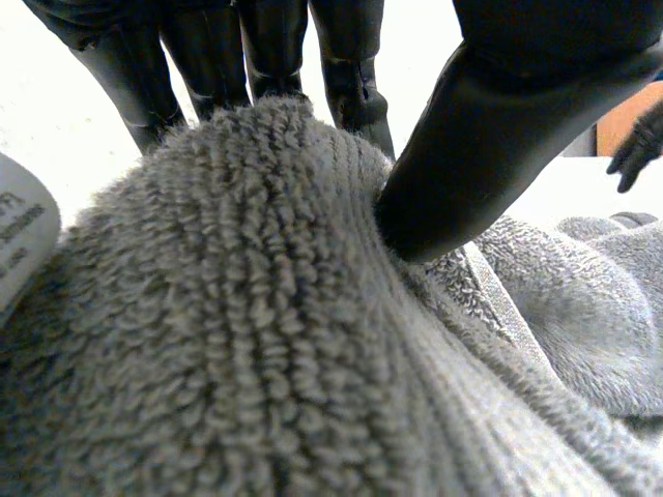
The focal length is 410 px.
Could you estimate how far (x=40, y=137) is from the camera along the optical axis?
548 millimetres

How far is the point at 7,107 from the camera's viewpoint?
0.525 metres

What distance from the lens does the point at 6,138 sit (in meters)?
0.529

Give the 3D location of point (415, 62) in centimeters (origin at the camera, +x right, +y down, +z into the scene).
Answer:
(18.0, -41.1, 87.6)

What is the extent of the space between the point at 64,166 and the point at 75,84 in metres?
0.114

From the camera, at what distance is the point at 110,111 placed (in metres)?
0.588

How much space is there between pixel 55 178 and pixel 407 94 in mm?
676

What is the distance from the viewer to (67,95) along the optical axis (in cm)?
55.6

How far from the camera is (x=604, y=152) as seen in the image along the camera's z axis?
129.7cm

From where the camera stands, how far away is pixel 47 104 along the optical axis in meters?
0.546

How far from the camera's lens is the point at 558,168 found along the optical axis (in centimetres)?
78.2

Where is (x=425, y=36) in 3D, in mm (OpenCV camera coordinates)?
(201, -468, 877)

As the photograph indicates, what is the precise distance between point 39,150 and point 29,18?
0.167 meters
